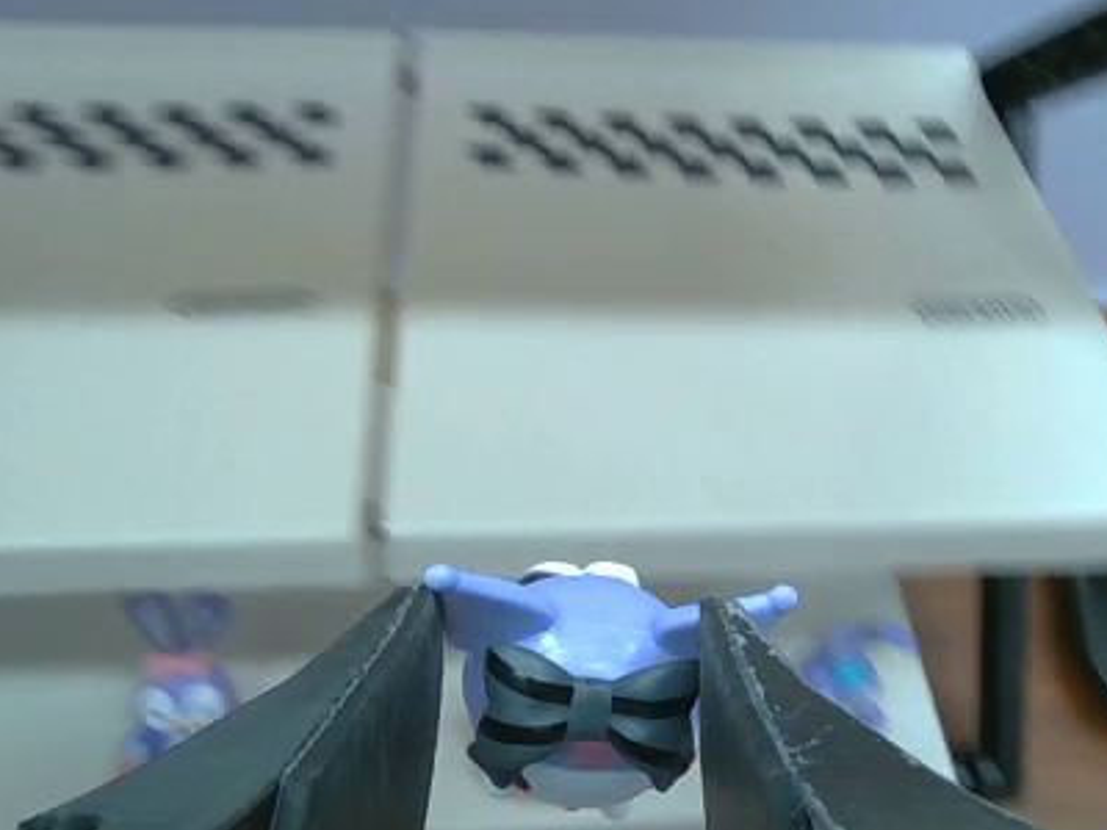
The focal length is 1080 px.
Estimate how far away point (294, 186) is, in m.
0.361
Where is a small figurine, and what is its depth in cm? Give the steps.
Position in the image: (184, 695)
Edges: (146, 680), (232, 682)
Span in the image = √((232 - 146)² + (682 - 680)²) = 86 px
Physical span ≈ 3.1 cm
Depth = focal length · physical span / span in the image = 1080 · 3.1 / 86 = 38.9 cm
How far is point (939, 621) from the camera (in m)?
0.540
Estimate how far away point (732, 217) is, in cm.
37.4
